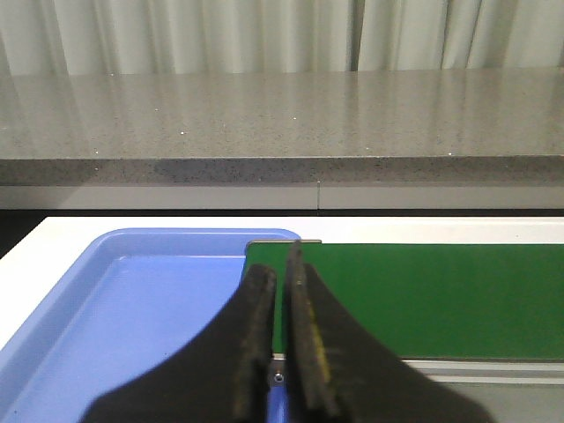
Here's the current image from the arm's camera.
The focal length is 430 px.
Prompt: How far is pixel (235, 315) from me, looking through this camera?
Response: about 8.8 centimeters

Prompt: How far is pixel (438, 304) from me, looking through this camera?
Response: about 35.8 centimeters

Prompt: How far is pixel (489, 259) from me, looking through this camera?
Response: about 40.9 centimeters

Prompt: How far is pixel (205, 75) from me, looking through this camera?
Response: about 115.8 centimeters

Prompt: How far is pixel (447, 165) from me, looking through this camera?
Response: about 59.1 centimeters

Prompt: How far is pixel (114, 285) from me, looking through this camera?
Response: about 49.9 centimeters

